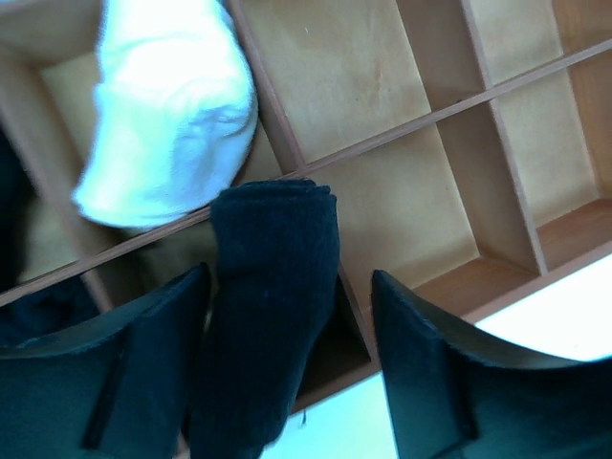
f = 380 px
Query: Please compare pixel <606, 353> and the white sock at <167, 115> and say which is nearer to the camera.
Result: white sock at <167, 115>
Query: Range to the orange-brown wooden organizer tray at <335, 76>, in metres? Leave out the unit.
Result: 0.181
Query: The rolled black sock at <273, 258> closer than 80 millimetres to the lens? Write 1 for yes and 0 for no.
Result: 0
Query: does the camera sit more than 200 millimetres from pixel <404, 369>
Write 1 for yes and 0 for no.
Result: 0
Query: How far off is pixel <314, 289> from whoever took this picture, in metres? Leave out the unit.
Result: 0.123
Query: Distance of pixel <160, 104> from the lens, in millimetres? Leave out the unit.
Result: 128
